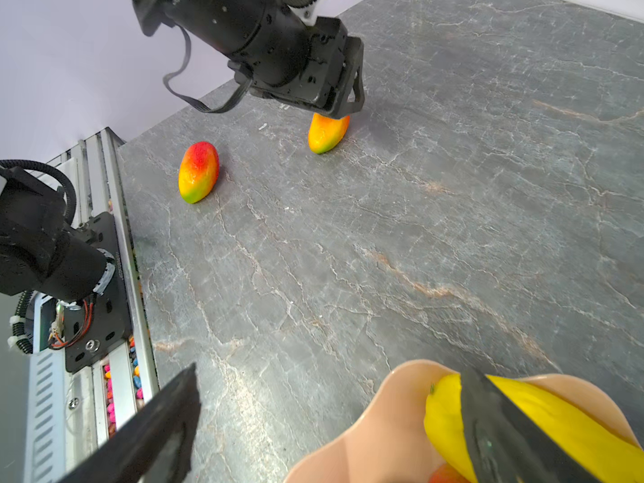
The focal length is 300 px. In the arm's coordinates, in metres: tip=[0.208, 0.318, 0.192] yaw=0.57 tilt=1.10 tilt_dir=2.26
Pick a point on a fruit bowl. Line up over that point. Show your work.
Fruit bowl: pixel (382, 454)
Spot straight below the gripper: (370, 414)
Error right in the picture ~ 0.004 m
Error up in the picture ~ -0.020 m
Picture right, in the arm's axes = (cos(yaw), sin(yaw)) = (cos(0.57), sin(0.57)) = (0.842, 0.540)
Picture up, in the arm's axes = (-sin(yaw), cos(yaw)) = (-0.540, 0.842)
Move = error right * picture right + error up * picture up = 0.004 * (0.842, 0.540) + (-0.020) * (-0.540, 0.842) = (0.014, -0.015) m
Target = tip + move = (0.208, 0.318) + (0.014, -0.015) = (0.222, 0.303) m
Length of the move = sqrt(0.014**2 + (-0.015)**2) = 0.021 m
Lined up already (within 0.02 m)? 0.021 >= 0.02, so no
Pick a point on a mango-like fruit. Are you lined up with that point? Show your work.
Mango-like fruit: pixel (199, 166)
Spot straight below the gripper: (370, 414)
Error right in the picture ~ -0.201 m
Error up in the picture ~ 0.264 m
Picture right, in the arm's axes = (cos(yaw), sin(yaw)) = (cos(0.57), sin(0.57)) = (0.842, 0.540)
Picture up, in the arm's axes = (-sin(yaw), cos(yaw)) = (-0.540, 0.842)
Move = error right * picture right + error up * picture up = -0.201 * (0.842, 0.540) + 0.264 * (-0.540, 0.842) = (-0.312, 0.114) m
Target = tip + move = (0.208, 0.318) + (-0.312, 0.114) = (-0.104, 0.432) m
Length of the move = sqrt((-0.312)**2 + 0.114**2) = 0.332 m
Lined up (within 0.02 m)? 0.332 >= 0.02, so no
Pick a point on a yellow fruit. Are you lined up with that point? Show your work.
Yellow fruit: pixel (612, 460)
Spot straight below the gripper: (370, 414)
Error right in the picture ~ 0.112 m
Error up in the picture ~ -0.022 m
Picture right, in the arm's axes = (cos(yaw), sin(yaw)) = (cos(0.57), sin(0.57)) = (0.842, 0.540)
Picture up, in the arm's axes = (-sin(yaw), cos(yaw)) = (-0.540, 0.842)
Move = error right * picture right + error up * picture up = 0.112 * (0.842, 0.540) + (-0.022) * (-0.540, 0.842) = (0.106, 0.042) m
Target = tip + move = (0.208, 0.318) + (0.106, 0.042) = (0.314, 0.360) m
Length of the move = sqrt(0.106**2 + 0.042**2) = 0.114 m
Lined up (within 0.02 m)? 0.114 >= 0.02, so no
